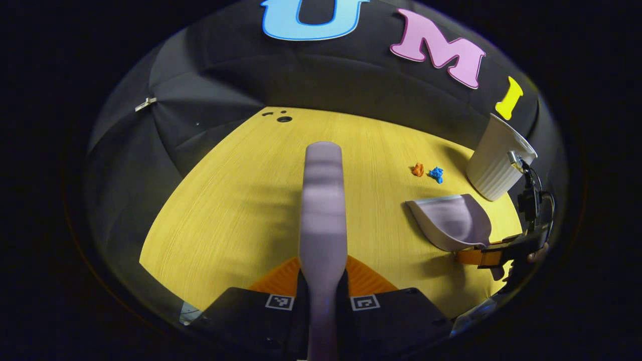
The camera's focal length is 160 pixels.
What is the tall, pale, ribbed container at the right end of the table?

It is a bin, such as a wastebasket.

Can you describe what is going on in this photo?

A gripper holds a long, pale pinkish-grey object over a yellowish wooden table, seen through a round wide-angle lens. On the right of the table are a dustpan, a pale bin and two small crumpled-looking bits, one orange and one blue. Large coloured letters are on the dark backdrop behind the table.

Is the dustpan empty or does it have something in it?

It looks empty.

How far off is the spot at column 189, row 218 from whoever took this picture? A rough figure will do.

It's about 22 cm away.

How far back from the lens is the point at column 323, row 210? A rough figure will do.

Somewhere near 12 cm.

